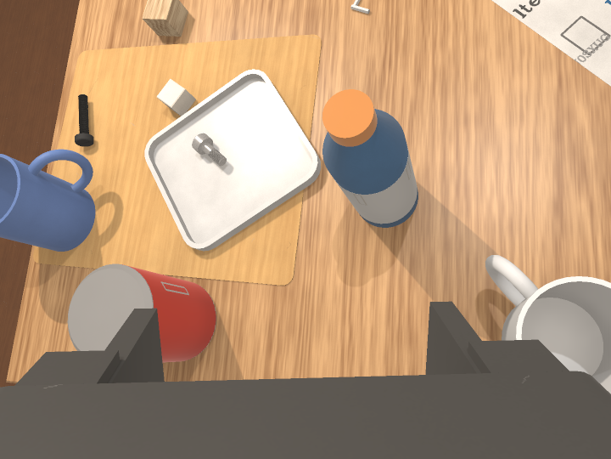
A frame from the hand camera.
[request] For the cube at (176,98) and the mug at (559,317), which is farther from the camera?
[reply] cube
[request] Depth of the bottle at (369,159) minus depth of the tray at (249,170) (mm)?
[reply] -174
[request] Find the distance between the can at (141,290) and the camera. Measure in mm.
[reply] 361
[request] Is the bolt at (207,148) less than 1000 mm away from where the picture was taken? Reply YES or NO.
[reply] YES
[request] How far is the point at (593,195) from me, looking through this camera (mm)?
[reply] 391
